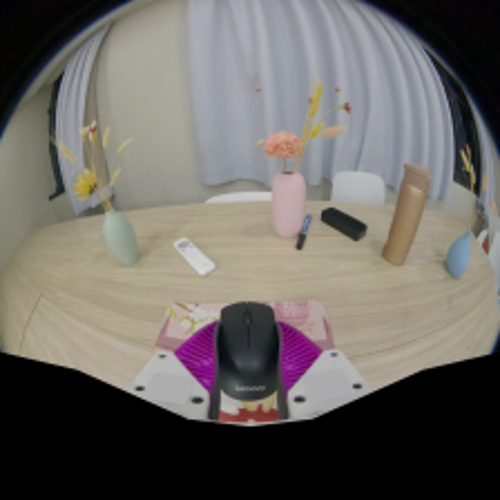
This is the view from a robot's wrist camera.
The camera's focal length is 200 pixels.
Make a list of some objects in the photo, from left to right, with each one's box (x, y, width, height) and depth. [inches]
- blue vase: [103, 210, 38, 56], 13.3 in
- pink mouse pad: [156, 299, 179, 51], 10.7 in
- white remote control: [174, 239, 43, 38], 16.6 in
- white chair: [205, 192, 67, 11], 27.0 in
- pink flower: [263, 132, 38, 26], 11.2 in
- pink vase: [272, 172, 34, 67], 14.3 in
- black case: [321, 208, 47, 33], 16.6 in
- yellow flower: [324, 125, 22, 13], 10.8 in
- white chair: [330, 172, 56, 33], 34.2 in
- brown bottle: [382, 165, 49, 101], 9.8 in

